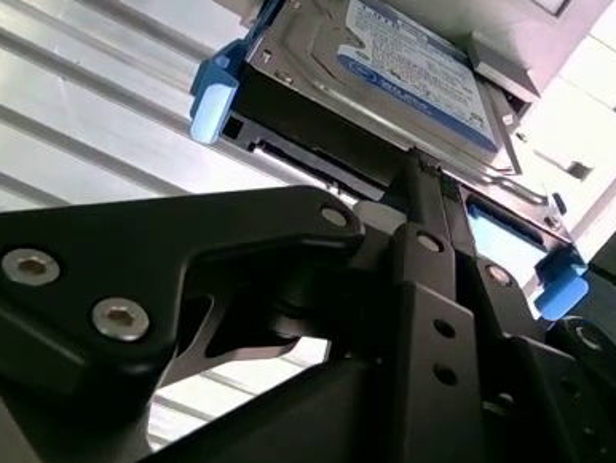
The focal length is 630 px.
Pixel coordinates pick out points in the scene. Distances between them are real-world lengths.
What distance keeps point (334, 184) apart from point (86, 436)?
0.108 metres

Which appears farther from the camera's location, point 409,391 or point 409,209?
point 409,209

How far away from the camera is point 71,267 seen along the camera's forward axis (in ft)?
0.265

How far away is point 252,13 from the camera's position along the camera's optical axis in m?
0.296

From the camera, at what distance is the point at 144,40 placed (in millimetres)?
315

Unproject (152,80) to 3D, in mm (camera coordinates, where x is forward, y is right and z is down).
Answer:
(325, -77, -75)

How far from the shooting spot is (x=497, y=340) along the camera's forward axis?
10.3cm

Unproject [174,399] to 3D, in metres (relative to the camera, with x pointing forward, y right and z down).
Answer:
(0.446, -0.091, 0.116)

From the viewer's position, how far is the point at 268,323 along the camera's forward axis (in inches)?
4.32

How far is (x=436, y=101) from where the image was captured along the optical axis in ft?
0.660

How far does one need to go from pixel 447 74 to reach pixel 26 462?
20.2 centimetres

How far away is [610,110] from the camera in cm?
30.7

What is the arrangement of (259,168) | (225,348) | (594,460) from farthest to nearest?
(259,168), (225,348), (594,460)

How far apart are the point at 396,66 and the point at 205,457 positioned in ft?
0.547

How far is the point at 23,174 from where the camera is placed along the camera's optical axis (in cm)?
36.2

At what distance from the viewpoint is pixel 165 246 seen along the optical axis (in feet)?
0.297

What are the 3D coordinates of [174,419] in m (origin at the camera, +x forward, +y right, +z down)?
(0.455, -0.093, 0.132)

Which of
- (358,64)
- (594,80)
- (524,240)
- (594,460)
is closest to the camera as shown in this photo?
(594,460)

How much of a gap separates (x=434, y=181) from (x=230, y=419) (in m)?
0.093

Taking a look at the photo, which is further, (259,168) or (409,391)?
(259,168)

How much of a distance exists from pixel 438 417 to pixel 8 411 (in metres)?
0.049

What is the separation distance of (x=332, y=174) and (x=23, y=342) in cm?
10.8

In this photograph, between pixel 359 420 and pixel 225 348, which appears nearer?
pixel 359 420
